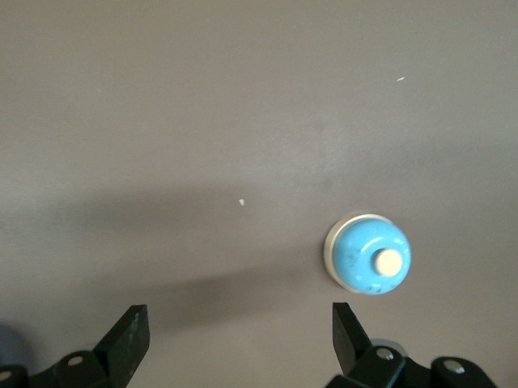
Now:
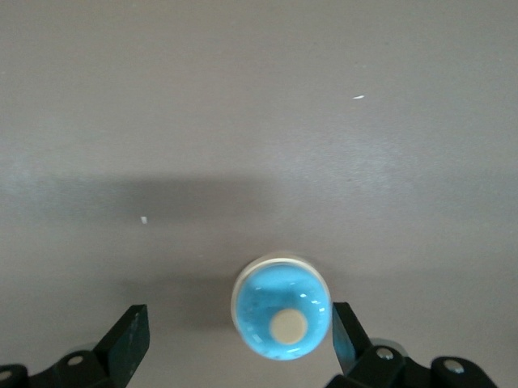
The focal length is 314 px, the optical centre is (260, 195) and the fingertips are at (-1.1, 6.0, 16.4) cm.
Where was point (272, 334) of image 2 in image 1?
[378, 271]
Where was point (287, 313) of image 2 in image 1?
[386, 252]
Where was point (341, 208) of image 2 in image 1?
[398, 170]
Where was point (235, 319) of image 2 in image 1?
[333, 272]
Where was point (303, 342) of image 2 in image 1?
[400, 273]
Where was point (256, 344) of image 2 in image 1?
[361, 284]
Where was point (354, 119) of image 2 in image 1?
[398, 96]
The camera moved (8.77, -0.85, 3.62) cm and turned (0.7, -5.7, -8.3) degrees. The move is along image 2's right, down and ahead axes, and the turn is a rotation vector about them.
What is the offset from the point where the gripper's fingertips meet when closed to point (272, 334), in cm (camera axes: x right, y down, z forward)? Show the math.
In image 1: (378, 271)
Lens distortion: small
With the camera's turn undone = (378, 271) rotated by (-0.7, 5.7, 8.3) degrees = (402, 298)
Parallax in x = 402 - 272 = 130 px
Pixels from centre = 402 - 260 = 142 px
Depth = (focal length · move right - pixels from centre · move ahead) / parallax = (314 · 8.77 - 142 · 3.62) / 130 = (2753.78 - 514.04) / 130 = 2239.74 / 130 = 17.2 cm
Right of the camera = (x - centre x) · depth / focal length = (272 - 260) · 17.2 / 314 = 0.7 cm
Down from the camera = (y - centre y) · depth / focal length = (334 - 195) · 17.2 / 314 = 7.6 cm
From the fingertips = (right, down, depth) - fingertips = (0.7, 7.6, 17.2) - (-1.1, 6.0, 16.4) = (1.8, 1.6, 0.8) cm
Between the fingers? no
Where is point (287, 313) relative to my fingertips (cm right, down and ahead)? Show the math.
In image 1: (386, 252)
Lens distortion: small
With the camera's turn undone = (386, 252) rotated by (-0.7, 5.7, 8.3) degrees = (414, 279)
Parallax in x = 414 - 287 = 127 px
Pixels from centre = 414 - 260 = 154 px
Depth = (focal length · move right - pixels from centre · move ahead) / parallax = (314 · 8.77 - 154 · 3.62) / 127 = (2753.78 - 557.48) / 127 = 2196.3 / 127 = 17.3 cm
Right of the camera = (x - centre x) · depth / focal length = (287 - 260) · 17.3 / 314 = 1.5 cm
Down from the camera = (y - centre y) · depth / focal length = (313 - 195) · 17.3 / 314 = 6.5 cm
From the fingertips = (right, down, depth) - fingertips = (1.5, 6.5, 17.3) - (-1.1, 6.0, 16.4) = (2.6, 0.5, 0.9) cm
Between the fingers? maybe
